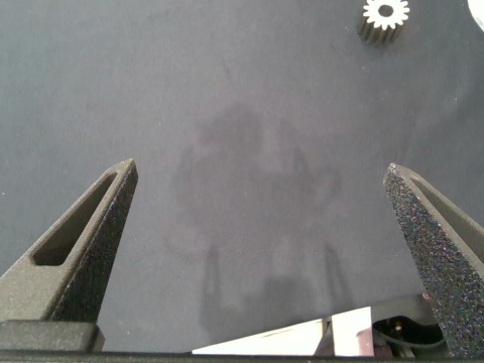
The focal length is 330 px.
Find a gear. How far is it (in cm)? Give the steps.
Pixel: (385, 16)
Edge pixels: (361, 22), (403, 22)
Apparent span = 403 - 361 = 42 px
Actual span: about 3.8 cm
Depth = focal length * actual span / apparent span = 330 * 3.8 / 42 = 29.9 cm
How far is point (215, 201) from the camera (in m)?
0.314
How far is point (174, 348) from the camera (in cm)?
28.6
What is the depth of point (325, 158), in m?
0.311
